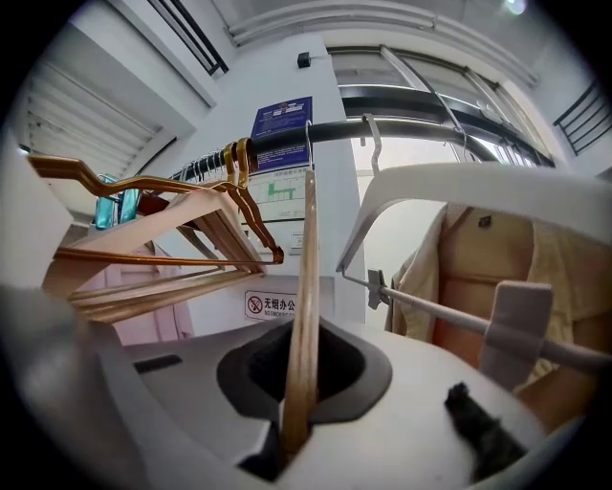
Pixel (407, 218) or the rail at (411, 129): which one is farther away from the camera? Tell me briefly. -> Given pixel (407, 218) and the rail at (411, 129), the farther one from the lens is pixel (407, 218).
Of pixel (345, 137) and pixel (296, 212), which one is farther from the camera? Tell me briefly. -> Between pixel (296, 212) and pixel (345, 137), the object deeper in the scene is pixel (296, 212).
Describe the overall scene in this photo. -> A wide, fisheye view looks up at a dark clothes rail holding gold, wooden and white hangers, with a beige garment on the right. A grey and white gripper is at the bottom of the view, with a wooden hanger reaching down into its dark opening. Behind the rail are white walls, windows, a blue poster and a no-smoking sign.
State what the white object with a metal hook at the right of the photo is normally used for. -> It is used for hanging up clothes.
